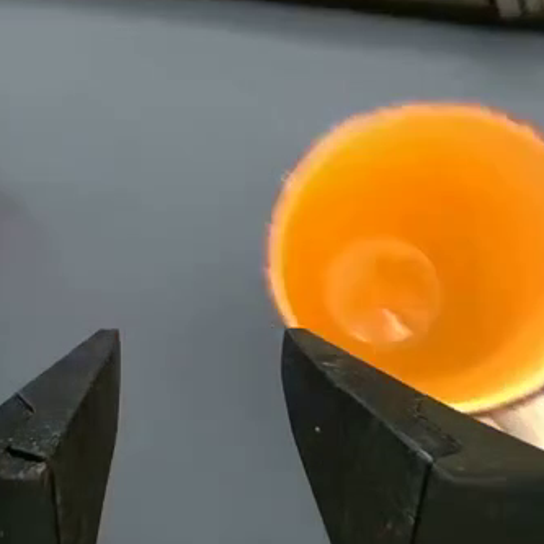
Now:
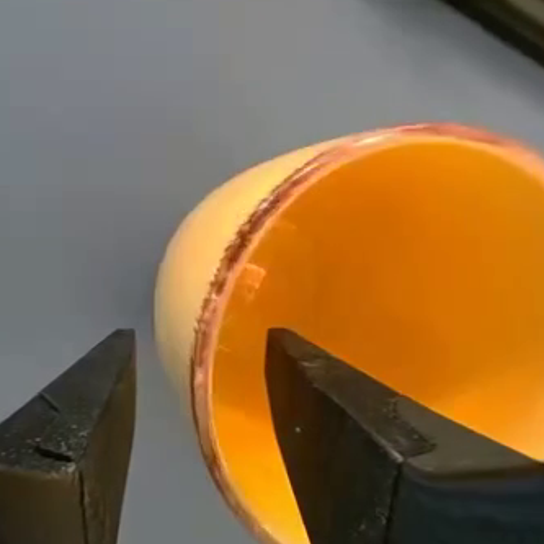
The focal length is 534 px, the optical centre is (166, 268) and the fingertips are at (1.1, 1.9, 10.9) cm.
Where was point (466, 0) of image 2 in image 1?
[535, 23]
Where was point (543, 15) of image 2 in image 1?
out of view
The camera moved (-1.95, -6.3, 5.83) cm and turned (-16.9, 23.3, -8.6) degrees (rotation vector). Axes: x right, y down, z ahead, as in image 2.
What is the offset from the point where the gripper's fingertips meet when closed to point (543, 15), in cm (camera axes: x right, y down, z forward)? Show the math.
Match in image 1: out of view, so can't triangulate
Estimated depth ≈ 19.1 cm
Right of the camera ≈ 13.7 cm
Down from the camera ≈ -9.2 cm
Offset = (right, down, depth) − fingertips = (13.7, -9.2, 19.1) − (1.1, 1.9, 10.9) = (12.6, -11.1, 8.2) cm
Between the fingers? no
